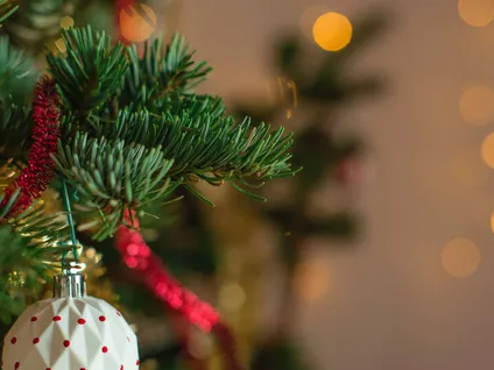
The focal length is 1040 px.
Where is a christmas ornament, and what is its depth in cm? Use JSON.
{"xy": [70, 358], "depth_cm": 44.7}
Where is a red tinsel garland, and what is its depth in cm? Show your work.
Location: (39, 147)
Edge pixels: (23, 210), (53, 80)
Span in pixels = √((53 − 23)² + (210 − 80)²) = 133 px
True span ≈ 5.8 cm
Distance from the camera = focal length × true span ÷ span in pixels = 1040 × 5.8 ÷ 133 = 45.4 cm
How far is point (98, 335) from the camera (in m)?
0.453
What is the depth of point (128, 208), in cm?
43.6
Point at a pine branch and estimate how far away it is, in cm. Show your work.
Location: (207, 143)
Edge pixels: (98, 127), (287, 159)
Span in pixels = √((287 − 98)² + (159 − 127)²) = 192 px
True span ≈ 8.5 cm
Distance from the camera = focal length × true span ÷ span in pixels = 1040 × 8.5 ÷ 192 = 46.0 cm
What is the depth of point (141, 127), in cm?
46.0
